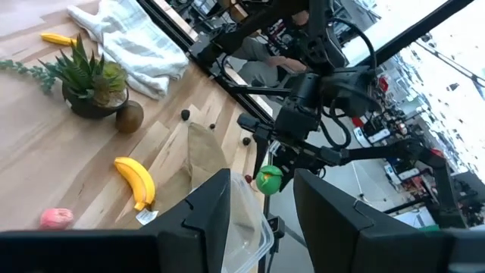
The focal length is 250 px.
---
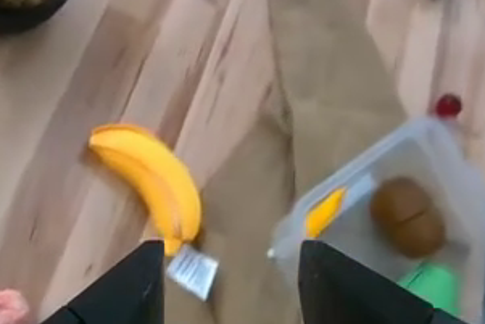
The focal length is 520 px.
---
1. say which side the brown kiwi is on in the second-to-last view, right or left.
left
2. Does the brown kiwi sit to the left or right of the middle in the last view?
right
